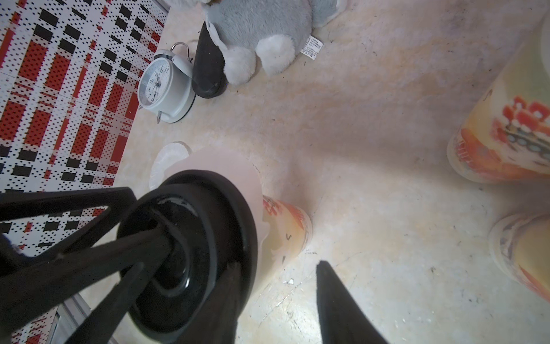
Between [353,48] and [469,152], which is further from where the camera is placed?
[353,48]

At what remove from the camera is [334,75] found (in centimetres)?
27.8

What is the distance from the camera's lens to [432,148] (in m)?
0.214

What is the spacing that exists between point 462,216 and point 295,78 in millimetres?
265

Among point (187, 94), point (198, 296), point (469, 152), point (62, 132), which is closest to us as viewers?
point (198, 296)

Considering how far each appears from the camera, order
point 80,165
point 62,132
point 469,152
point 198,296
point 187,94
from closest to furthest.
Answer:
point 198,296
point 469,152
point 187,94
point 62,132
point 80,165

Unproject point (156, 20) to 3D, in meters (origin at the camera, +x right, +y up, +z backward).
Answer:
(-0.333, 0.396, -0.538)

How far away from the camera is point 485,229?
0.185 metres

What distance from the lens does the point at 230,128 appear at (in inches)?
13.71

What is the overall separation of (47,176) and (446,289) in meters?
0.712

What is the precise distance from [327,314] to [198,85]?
0.383m

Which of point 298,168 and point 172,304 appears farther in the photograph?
point 298,168

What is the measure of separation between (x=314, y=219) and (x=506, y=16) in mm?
299

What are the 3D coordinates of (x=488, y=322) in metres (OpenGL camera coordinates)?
(0.193, -0.128, -0.175)

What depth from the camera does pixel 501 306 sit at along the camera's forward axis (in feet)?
0.568

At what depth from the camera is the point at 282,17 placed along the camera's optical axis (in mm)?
253

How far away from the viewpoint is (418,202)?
212 millimetres

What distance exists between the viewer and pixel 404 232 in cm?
21.3

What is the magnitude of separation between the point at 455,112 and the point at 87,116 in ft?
2.273

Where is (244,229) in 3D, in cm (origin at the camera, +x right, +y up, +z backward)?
(-1.5, -2.7, -9.8)

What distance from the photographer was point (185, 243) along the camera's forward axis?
9.9 cm

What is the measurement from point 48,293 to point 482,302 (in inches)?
11.87

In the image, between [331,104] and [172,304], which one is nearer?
[172,304]
